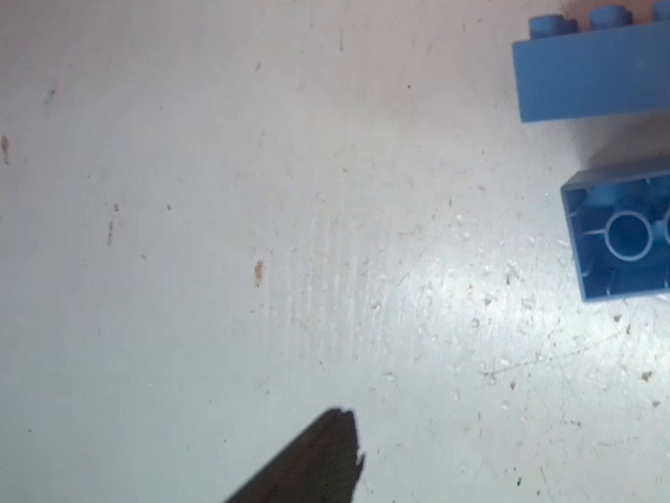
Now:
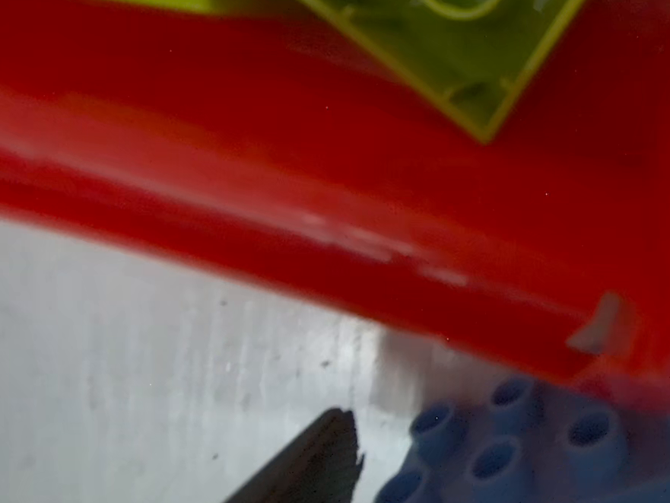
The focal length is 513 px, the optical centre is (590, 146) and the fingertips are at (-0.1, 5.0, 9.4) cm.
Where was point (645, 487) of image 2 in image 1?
out of view
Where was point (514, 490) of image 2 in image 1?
[617, 15]
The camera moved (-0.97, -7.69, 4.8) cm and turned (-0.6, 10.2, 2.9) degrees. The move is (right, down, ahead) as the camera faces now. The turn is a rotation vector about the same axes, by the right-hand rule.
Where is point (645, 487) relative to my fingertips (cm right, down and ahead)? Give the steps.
Match in image 1: out of view, so can't triangulate
Depth by eye ≈ 7.5 cm
Right of the camera ≈ 0.8 cm
Down from the camera ≈ 4.7 cm
Offset = (right, down, depth) - fingertips = (0.8, 4.7, 7.5) - (-0.1, 5.0, 9.4) = (0.9, -0.3, -1.9) cm
Between the fingers? maybe
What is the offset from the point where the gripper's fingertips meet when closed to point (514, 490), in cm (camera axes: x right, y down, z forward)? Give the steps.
Match in image 1: (617, 15)
Lens distortion: small
Without the rotation = (617, 15) rotated by (0.6, -10.2, -2.9) degrees = (518, 9)
Disparity in y = 9 - 490 = -481 px
Pixels from centre = 9 - 146 = -137 px
Depth = (focal length × move down - pixels from centre × move ahead) / disparity = (513 × (-7.69) - (-137) × 4.8) / (-481) = (-3944.97 - (-657.6)) / (-481) = -3287.37 / (-481) = 6.8 cm
Right of the camera ≈ -1.0 cm
Down from the camera ≈ 4.3 cm
Offset = (right, down, depth) - fingertips = (-1.0, 4.3, 6.8) - (-0.1, 5.0, 9.4) = (-0.9, -0.7, -2.6) cm
Between the fingers? no
